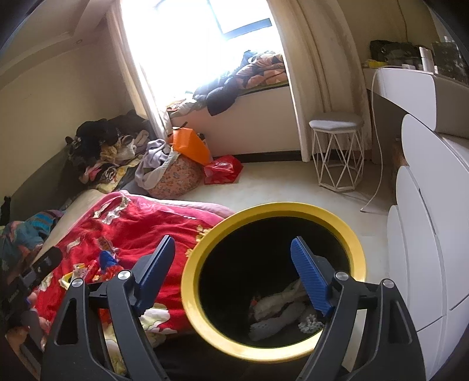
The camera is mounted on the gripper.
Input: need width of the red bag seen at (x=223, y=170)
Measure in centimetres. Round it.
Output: Something like 36 cm.
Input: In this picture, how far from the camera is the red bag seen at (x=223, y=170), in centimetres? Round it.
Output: The red bag seen at (x=223, y=170) sits about 156 cm away.
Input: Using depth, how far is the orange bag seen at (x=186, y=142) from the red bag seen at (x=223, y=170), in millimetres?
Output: Best guess: 422 mm.
